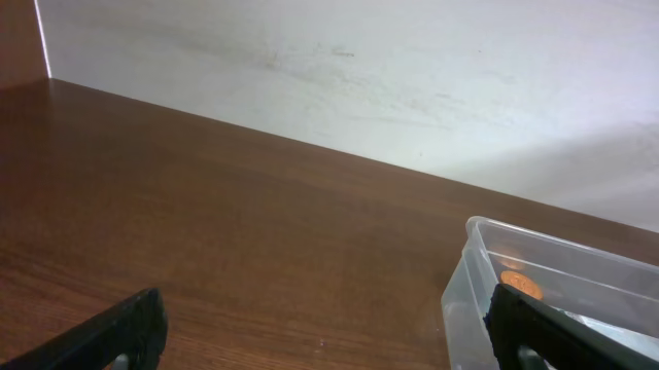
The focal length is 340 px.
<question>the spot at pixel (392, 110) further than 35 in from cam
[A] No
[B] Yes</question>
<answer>A</answer>
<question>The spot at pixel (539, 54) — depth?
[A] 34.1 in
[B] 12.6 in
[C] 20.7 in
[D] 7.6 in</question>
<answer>C</answer>
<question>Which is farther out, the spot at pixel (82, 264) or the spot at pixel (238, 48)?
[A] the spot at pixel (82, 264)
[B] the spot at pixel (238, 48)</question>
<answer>B</answer>
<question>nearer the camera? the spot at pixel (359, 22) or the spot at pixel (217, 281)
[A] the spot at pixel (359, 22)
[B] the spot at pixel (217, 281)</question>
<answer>B</answer>
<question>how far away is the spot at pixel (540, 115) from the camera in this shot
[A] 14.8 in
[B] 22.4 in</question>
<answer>B</answer>
